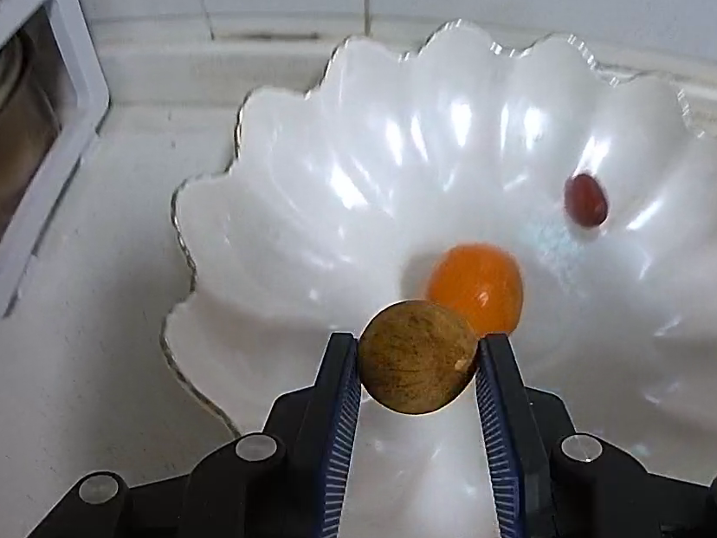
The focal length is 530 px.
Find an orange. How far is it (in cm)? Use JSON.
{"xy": [478, 282], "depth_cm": 20.8}
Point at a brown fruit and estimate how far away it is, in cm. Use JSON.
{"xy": [416, 353], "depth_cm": 10.8}
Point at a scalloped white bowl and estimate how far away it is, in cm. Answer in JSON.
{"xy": [353, 181], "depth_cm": 26.7}
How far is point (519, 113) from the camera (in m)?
0.30
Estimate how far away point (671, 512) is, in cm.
6.2
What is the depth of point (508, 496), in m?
0.07
